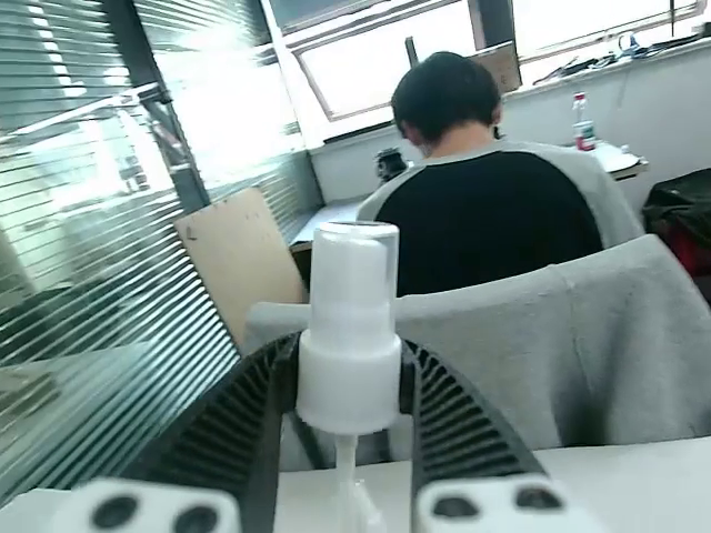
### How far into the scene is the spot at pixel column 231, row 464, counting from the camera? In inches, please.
about 3.4 inches

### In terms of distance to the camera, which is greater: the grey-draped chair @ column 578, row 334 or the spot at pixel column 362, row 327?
the grey-draped chair @ column 578, row 334

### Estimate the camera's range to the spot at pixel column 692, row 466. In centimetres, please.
about 48.2 centimetres

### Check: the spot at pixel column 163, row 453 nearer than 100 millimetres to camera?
yes

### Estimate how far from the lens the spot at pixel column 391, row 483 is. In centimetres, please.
about 55.8 centimetres

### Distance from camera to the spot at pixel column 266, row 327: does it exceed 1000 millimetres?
no

